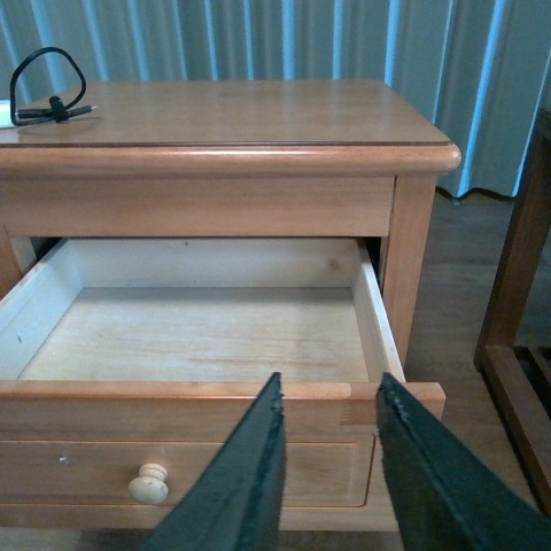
Q: How wide is the round knob located at (147, 488), so I know how far to open the claw? Tell me briefly.
A: Roughly 0.024 m.
